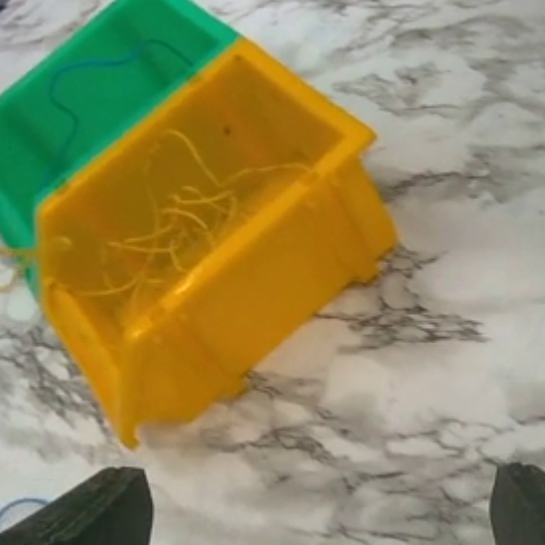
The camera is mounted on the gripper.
To fit around the yellow bin @ (x=259, y=237), the fingers should spread 5.2 inches.
The distance between the lens and the yellow bin @ (x=259, y=237) is 13.3 inches.
